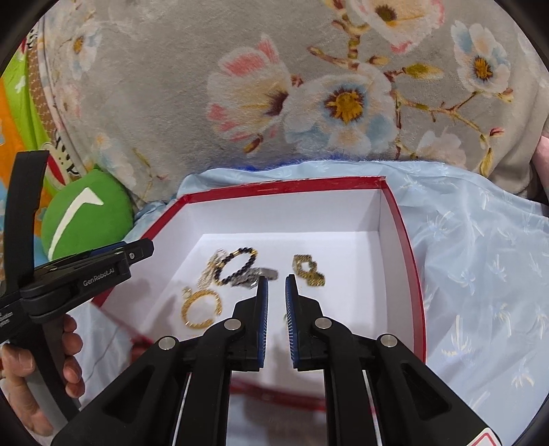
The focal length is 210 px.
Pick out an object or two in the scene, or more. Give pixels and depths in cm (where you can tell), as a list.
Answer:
- bangle [201, 309]
- box [394, 257]: 19.0 cm

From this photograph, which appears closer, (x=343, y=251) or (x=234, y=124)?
(x=343, y=251)

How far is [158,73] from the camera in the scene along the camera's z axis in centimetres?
28.0

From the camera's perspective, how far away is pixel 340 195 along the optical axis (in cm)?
27.3

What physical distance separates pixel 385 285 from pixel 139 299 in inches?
12.94

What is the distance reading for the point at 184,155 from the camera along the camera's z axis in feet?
1.436

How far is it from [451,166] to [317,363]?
1.537ft

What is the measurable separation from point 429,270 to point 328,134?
290mm

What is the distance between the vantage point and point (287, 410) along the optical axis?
140mm

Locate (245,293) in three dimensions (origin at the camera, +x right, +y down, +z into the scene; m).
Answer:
(-0.039, 0.080, 0.262)

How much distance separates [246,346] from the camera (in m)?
0.069

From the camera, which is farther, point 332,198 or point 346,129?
point 346,129

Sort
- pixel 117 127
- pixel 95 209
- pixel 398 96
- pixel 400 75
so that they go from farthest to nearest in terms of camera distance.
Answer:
pixel 95 209 → pixel 117 127 → pixel 398 96 → pixel 400 75

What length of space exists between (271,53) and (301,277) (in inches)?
13.59

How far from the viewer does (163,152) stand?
1.402 feet

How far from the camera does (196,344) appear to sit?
70 mm

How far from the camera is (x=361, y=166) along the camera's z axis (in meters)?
0.344

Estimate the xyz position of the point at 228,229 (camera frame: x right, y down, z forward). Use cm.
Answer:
(-8.5, -0.2, 37.0)
